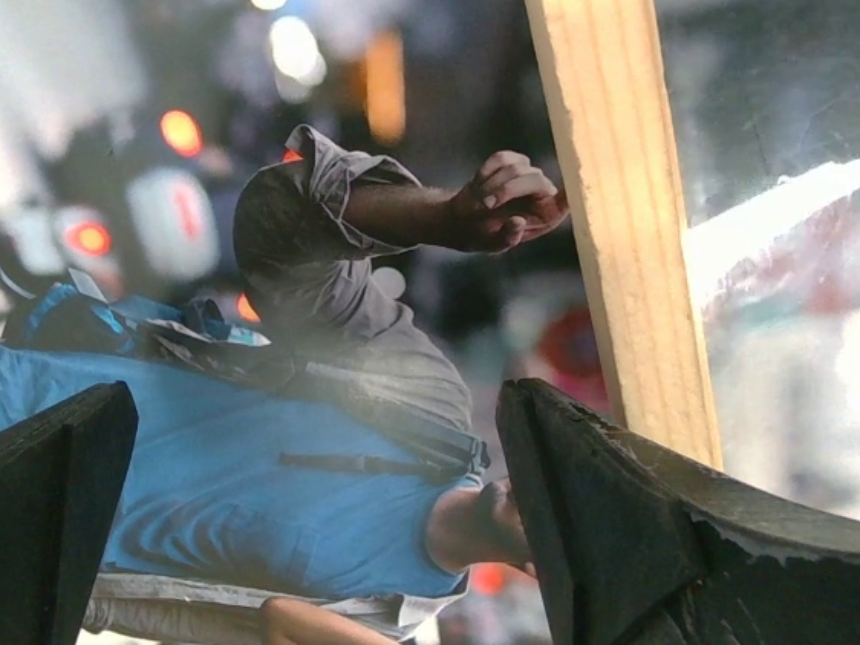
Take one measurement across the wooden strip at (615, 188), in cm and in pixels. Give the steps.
True size ~ 2.1 cm
Endpoints: (570, 197), (678, 176)
Apparent size = sqrt((678 - 570)**2 + (197 - 176)**2) = 110 px
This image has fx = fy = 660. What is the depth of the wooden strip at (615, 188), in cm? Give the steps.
Distance = focal length * true size / apparent size = 660 * 2.1 / 110 = 12.6 cm
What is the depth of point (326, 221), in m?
0.14
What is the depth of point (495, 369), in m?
0.15
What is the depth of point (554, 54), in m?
0.12
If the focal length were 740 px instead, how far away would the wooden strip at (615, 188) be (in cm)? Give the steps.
Distance = focal length * true size / apparent size = 740 * 2.1 / 110 = 14.1 cm
